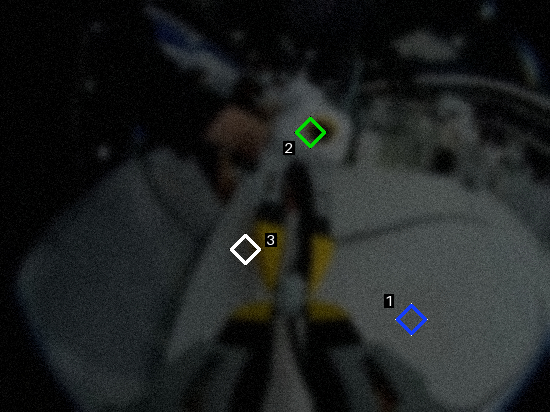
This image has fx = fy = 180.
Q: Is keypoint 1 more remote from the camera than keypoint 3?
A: no
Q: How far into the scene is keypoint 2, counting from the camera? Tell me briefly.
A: Roughly 152 millimeters.
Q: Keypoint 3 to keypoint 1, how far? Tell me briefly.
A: I get 245 millimeters.
